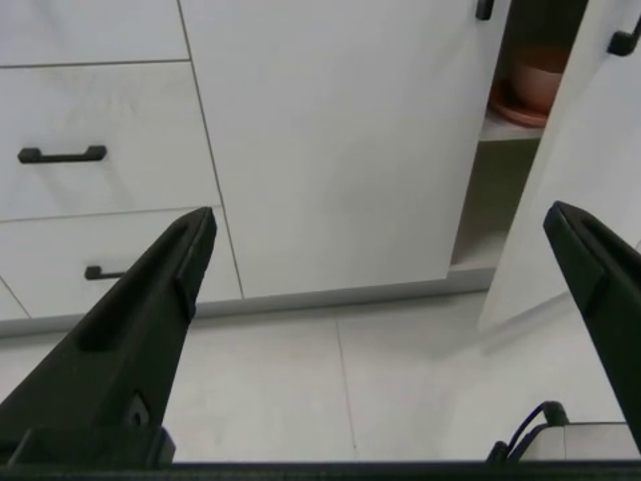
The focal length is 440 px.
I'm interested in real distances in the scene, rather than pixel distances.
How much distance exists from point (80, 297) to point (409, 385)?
566mm

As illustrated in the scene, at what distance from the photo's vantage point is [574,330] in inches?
32.18

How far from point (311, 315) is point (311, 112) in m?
0.421

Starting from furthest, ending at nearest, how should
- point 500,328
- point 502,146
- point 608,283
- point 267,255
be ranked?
point 502,146 → point 500,328 → point 267,255 → point 608,283

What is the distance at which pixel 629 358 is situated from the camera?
3.45 inches

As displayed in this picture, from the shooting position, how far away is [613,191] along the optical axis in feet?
2.079

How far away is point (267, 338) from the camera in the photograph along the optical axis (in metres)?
0.816

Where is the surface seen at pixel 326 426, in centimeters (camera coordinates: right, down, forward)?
(1.1, 29.9, 69.4)

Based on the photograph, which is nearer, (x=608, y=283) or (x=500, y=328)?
(x=608, y=283)

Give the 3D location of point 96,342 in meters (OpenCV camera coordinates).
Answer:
(-0.041, 0.019, 0.083)

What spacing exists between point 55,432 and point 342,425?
69.0 cm

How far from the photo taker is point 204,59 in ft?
1.711

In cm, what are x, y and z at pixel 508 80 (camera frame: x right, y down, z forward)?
(30.3, -25.8, 68.5)

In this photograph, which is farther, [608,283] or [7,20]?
[7,20]

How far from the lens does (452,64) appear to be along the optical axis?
54.0cm

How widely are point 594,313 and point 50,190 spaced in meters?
0.676

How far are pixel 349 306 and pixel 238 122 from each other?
44.0 cm

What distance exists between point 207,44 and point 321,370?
537 millimetres

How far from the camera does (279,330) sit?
0.830m

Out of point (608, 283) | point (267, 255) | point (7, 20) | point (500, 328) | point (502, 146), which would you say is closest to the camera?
point (608, 283)

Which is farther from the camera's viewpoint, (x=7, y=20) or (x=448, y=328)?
(x=448, y=328)

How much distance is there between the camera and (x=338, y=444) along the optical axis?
26.54 inches

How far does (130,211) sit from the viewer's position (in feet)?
2.108
